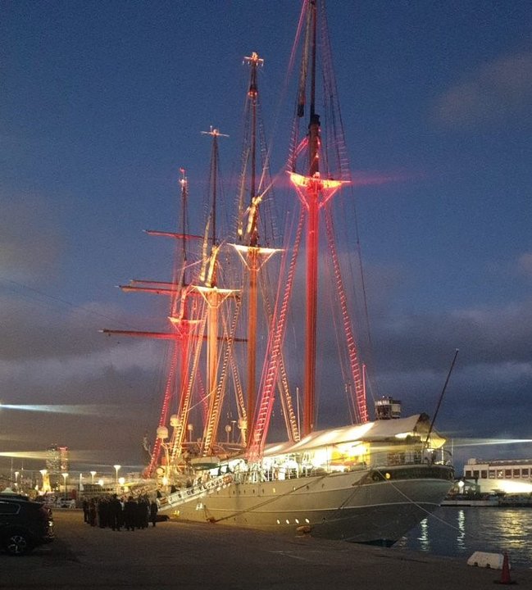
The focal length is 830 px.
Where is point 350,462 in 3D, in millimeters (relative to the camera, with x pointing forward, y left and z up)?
(42938, -4385, -8706)

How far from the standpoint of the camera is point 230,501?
5281 cm

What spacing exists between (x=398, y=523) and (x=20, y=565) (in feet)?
75.9

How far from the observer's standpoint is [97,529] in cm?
4228

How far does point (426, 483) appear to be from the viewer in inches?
1583

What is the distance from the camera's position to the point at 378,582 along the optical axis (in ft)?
65.1

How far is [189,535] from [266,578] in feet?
53.0

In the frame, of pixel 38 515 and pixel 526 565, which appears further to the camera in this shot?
pixel 526 565

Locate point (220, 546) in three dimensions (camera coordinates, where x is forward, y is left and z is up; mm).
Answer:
(29656, 1617, -9042)

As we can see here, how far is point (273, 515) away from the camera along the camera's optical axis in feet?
149

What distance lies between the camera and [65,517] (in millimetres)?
59250

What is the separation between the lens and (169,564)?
78.6 ft

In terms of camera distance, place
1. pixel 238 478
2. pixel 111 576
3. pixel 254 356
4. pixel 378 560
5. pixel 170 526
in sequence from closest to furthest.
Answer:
pixel 111 576 < pixel 378 560 < pixel 170 526 < pixel 238 478 < pixel 254 356

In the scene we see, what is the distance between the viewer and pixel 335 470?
42.0 metres

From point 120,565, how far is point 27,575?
12.1ft

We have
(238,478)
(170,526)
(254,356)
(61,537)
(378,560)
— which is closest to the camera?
(378,560)

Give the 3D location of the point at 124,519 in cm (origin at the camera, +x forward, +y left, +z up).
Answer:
(4356, 747, -1186)

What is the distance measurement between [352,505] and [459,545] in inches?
1289

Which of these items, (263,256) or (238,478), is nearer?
(238,478)

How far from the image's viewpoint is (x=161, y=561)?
24656mm

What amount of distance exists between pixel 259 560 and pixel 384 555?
174 inches

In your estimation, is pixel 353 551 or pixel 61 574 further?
pixel 353 551

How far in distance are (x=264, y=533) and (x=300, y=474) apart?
7.15 meters
